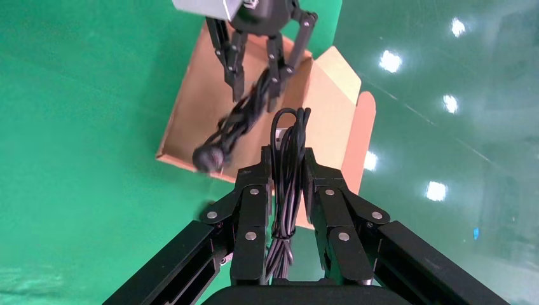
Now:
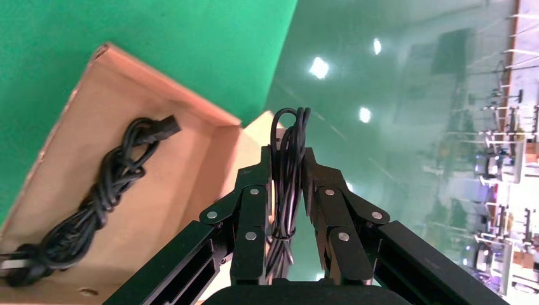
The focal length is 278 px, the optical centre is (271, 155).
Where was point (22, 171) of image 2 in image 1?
[172, 90]
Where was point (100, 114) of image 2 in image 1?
[213, 54]
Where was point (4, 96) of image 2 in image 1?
[162, 42]
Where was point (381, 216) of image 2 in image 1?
on the gripper
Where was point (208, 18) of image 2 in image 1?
out of view
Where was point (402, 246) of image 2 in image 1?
on the gripper
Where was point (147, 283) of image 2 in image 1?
on the gripper
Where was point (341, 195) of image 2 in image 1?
on the gripper
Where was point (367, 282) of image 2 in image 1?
on the gripper
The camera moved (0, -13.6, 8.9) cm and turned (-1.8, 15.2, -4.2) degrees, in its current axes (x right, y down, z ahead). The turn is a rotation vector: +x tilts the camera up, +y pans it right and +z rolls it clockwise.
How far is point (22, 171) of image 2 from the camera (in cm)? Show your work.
In image 1: (172, 90)
Lens distortion: small
Without the rotation = (172, 90) rotated by (1.8, -15.2, 4.2) degrees = (83, 59)
Parallax in y = 59 - 171 = -112 px
Pixels from centre = 59 - 155 = -96 px
Depth = (focal length * move down - pixels from centre * move ahead) / parallax = (278 * (-13.6) - (-96) * 8.9) / (-112) = (-3780.8 - (-854.4)) / (-112) = -2926.4 / (-112) = 26.1 cm
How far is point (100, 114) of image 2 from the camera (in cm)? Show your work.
In image 1: (213, 54)
Lens distortion: small
Without the rotation = (213, 54) rotated by (1.8, -15.2, 4.2) degrees = (137, 26)
Parallax in y = 26 - 114 = -88 px
Pixels from centre = 26 - 155 = -129 px
Depth = (focal length * move down - pixels from centre * move ahead) / parallax = (278 * (-13.6) - (-129) * 8.9) / (-88) = (-3780.8 - (-1148.1)) / (-88) = -2632.7 / (-88) = 29.9 cm
